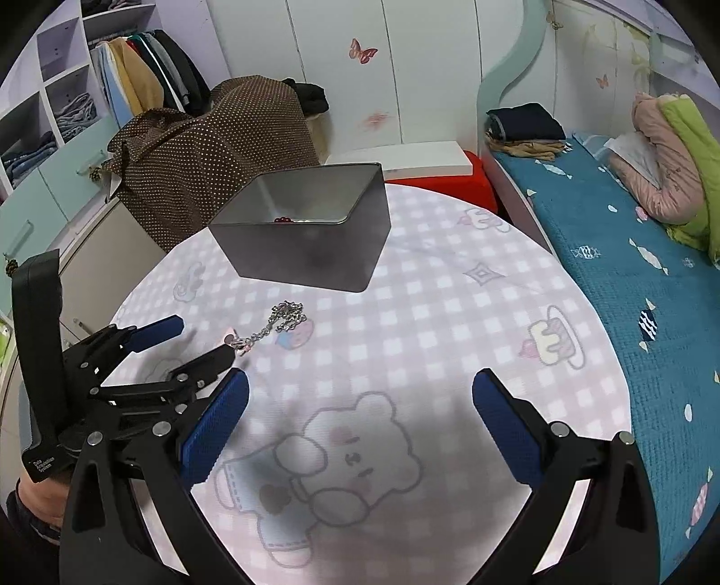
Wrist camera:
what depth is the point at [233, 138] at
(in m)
around 0.566 meters

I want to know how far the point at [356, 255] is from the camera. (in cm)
around 19.8 centimeters

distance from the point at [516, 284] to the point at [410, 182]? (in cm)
around 92.1 centimeters

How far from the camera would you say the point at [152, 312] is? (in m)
around 0.266 meters

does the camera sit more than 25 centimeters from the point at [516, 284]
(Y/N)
N

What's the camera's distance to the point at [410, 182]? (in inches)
around 39.8 inches

